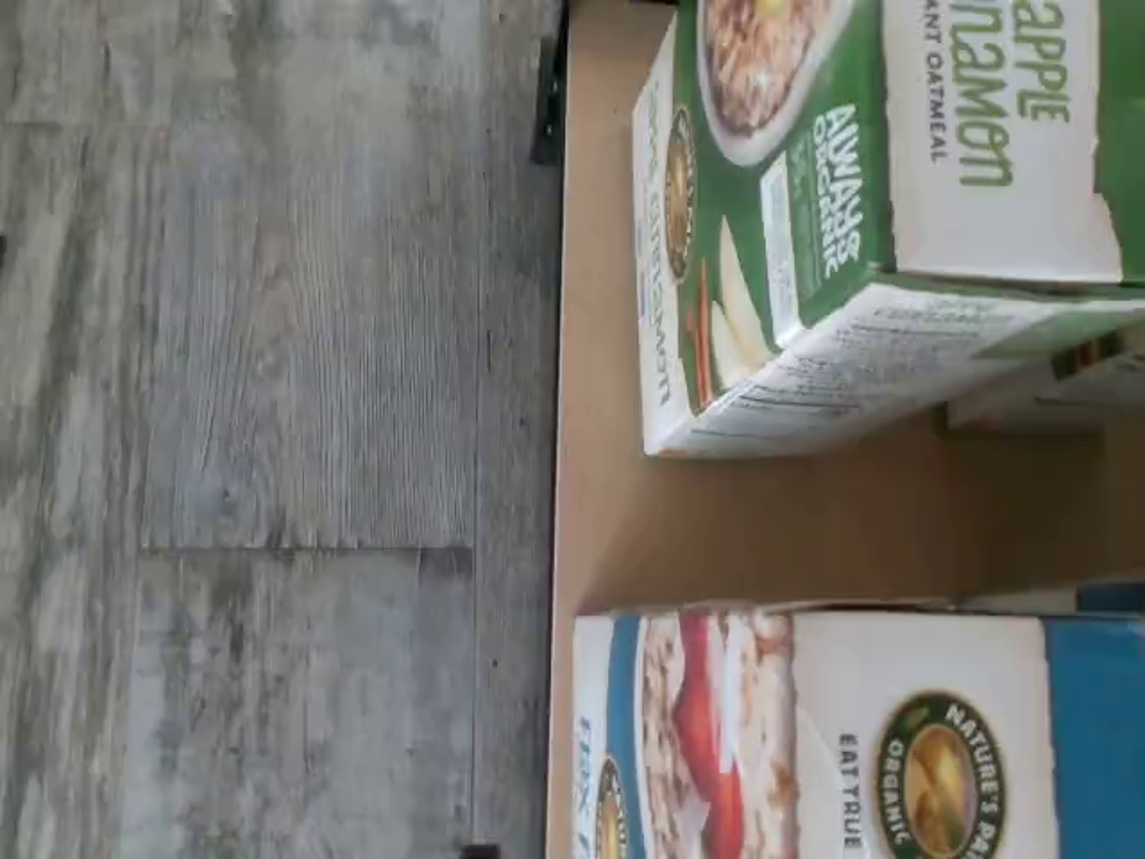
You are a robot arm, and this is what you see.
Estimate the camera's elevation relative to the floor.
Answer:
44.8 centimeters
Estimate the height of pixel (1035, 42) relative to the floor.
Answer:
28.1 centimeters
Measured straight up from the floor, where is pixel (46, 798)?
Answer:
0.0 centimeters
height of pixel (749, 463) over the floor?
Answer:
8.1 centimeters
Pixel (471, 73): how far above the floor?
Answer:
0.0 centimeters
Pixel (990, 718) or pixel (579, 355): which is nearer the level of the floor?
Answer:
Pixel (579, 355)
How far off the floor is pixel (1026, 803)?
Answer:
28.0 centimeters
